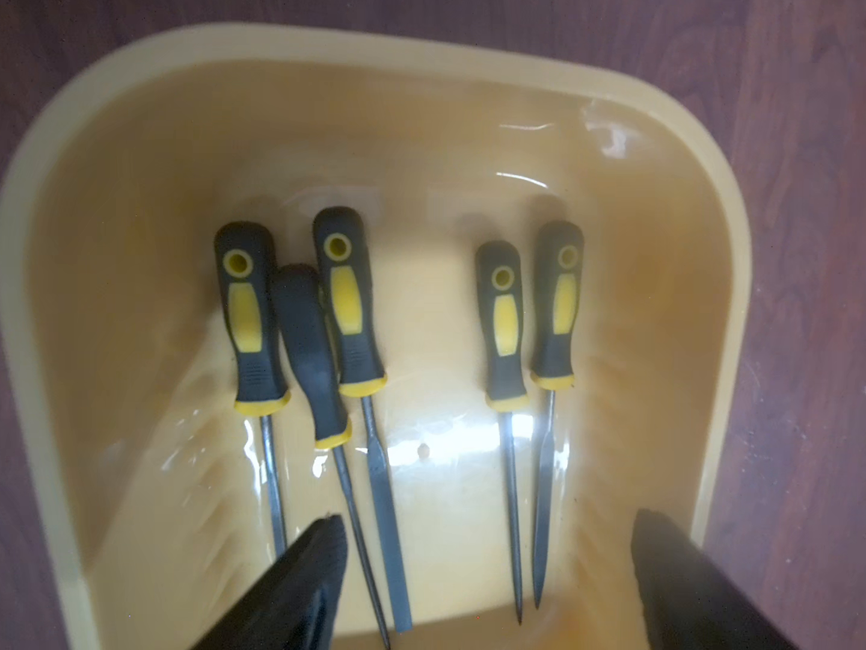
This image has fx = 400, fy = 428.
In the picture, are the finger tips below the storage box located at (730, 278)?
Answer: Yes.
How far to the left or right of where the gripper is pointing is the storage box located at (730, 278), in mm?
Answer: 63 mm to the right.
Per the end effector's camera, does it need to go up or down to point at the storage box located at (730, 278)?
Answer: Up.
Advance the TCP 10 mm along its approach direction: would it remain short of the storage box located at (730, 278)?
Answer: Yes.
